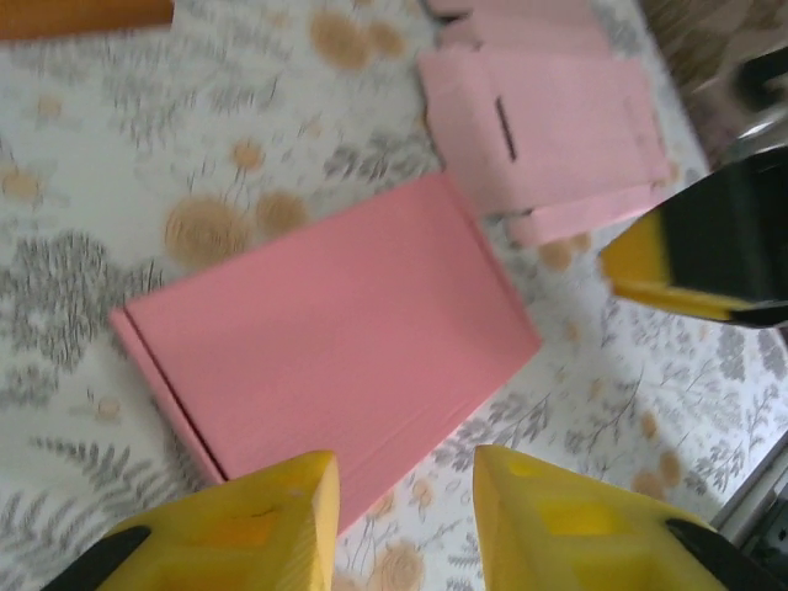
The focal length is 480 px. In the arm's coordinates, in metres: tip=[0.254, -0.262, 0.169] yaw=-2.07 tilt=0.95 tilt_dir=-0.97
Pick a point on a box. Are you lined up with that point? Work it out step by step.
Box: pixel (333, 326)
Going straight down, the gripper lands at: (226, 477)
Gap right in the picture ≈ 0.036 m
Gap up in the picture ≈ 0.068 m
Picture right, in the arm's axes = (cos(yaw), sin(yaw)) = (cos(-2.07), sin(-2.07)) = (-0.479, -0.878)
Picture up, in the arm's axes = (-sin(yaw), cos(yaw)) = (0.878, -0.479)
Move = gap right × picture right + gap up × picture up = 0.036 × (-0.479, -0.878) + 0.068 × (0.878, -0.479) = (0.042, -0.064) m
Goal = tip + move = (0.254, -0.262) + (0.042, -0.064) = (0.296, -0.326) m
Distance to move = √(0.042² + (-0.064)²) = 0.077 m
Lined up (within 0.02 m)? 0.077 ≥ 0.02, so no
